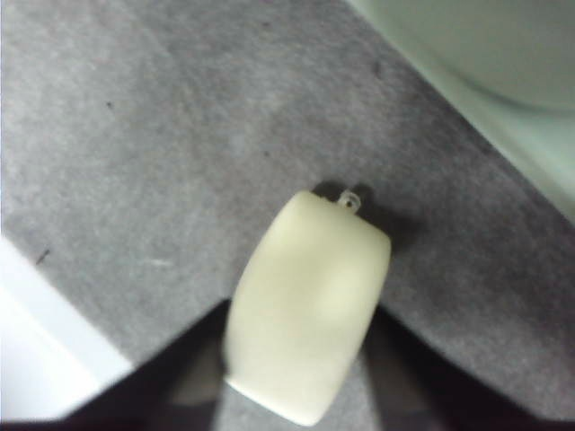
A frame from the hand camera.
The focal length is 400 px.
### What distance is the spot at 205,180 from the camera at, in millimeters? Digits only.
139

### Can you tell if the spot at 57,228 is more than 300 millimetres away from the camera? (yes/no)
no

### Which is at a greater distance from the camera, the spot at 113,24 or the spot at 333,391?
spot at 113,24

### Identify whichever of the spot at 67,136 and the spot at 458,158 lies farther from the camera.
spot at 67,136

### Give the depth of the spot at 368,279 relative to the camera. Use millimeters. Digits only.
101

